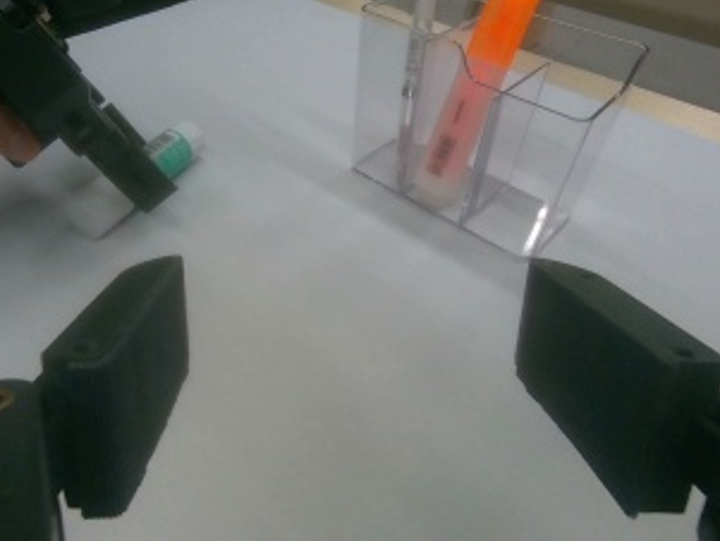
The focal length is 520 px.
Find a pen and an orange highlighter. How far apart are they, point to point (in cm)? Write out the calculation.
Pen: at (424, 8), depth ≈ 29.2 cm
Orange highlighter: at (513, 3), depth ≈ 25.6 cm
Gap in the image plane ≈ 3.9 cm
Depth gap = 29.2 - 25.6 = 3.6 cm
Straight-line distance = √(gap in the image plane² + depth gap²) = √(3.9² + 3.6²) = 5.3 cm
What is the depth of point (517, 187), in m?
0.258
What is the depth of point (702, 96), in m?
1.843
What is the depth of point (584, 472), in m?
0.200
